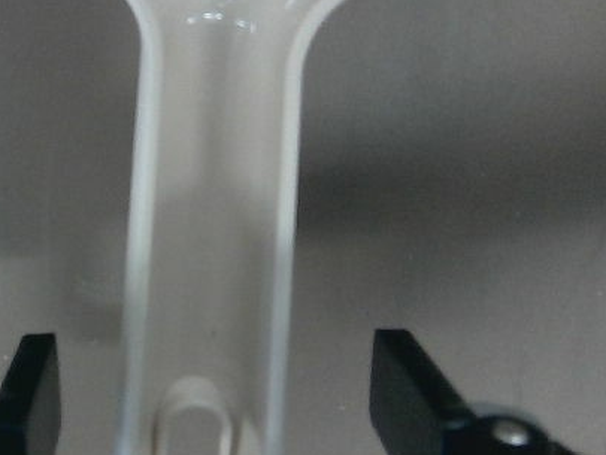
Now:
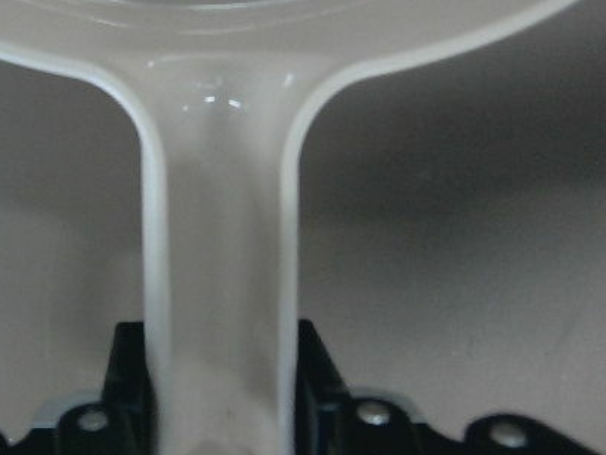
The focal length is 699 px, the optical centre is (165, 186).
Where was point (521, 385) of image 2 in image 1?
[552, 309]
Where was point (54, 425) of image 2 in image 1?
on the gripper
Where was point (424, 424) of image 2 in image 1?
on the gripper
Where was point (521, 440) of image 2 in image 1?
on the gripper
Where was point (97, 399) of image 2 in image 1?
on the gripper
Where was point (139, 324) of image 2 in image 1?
on the gripper
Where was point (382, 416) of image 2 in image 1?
on the gripper
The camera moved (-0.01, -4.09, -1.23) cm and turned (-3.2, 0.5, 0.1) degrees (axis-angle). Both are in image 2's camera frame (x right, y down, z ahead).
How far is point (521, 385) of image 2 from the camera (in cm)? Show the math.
Same point in image 1: (552, 309)
Lens distortion: small
Without the rotation = (552, 309) rotated by (3.2, -0.5, -0.1) degrees = (541, 268)
Disparity in y = 268 - 385 = -117 px
Pixels from centre = 268 - 186 = 82 px
Depth = (focal length · move down - pixels from centre · move ahead) / disparity = (699 · (-4.09) - 82 · (-1.23)) / (-117) = (-2858.91 - (-100.86)) / (-117) = -2758.05 / (-117) = 23.6 cm
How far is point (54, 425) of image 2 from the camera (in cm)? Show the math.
Same point in image 1: it moves with the camera, so can't triangulate
Estimated depth ≈ 10.8 cm
